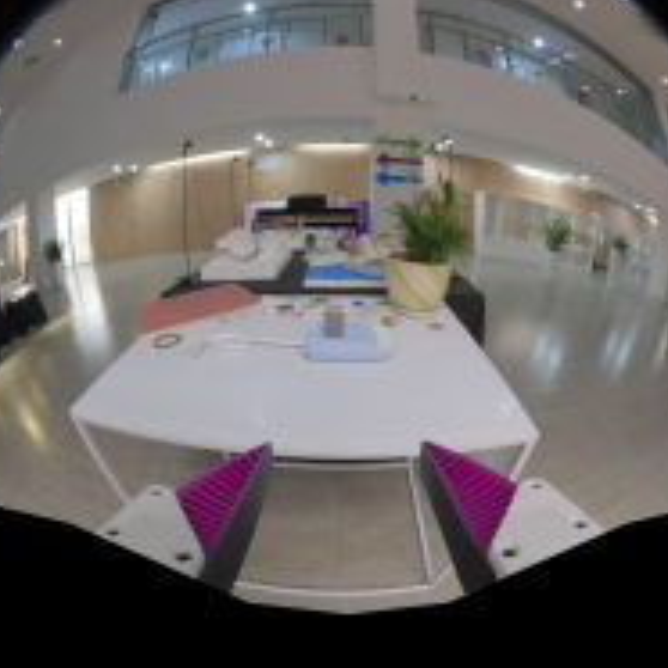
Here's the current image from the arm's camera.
In this picture, how far from the camera is the point at (260, 192), in meters?
Answer:
5.39
From the camera, how far is the point at (174, 152), in meters?
Answer:
4.19
Given the point at (368, 479) and the point at (486, 253), return the one farther from the camera.
Answer:
point at (486, 253)
Which one is deeper in the image, the point at (105, 184) or the point at (332, 450)?
Answer:
point at (105, 184)
Estimate the distance between the camera and the point at (278, 167). In meters, please.
Answer:
5.18
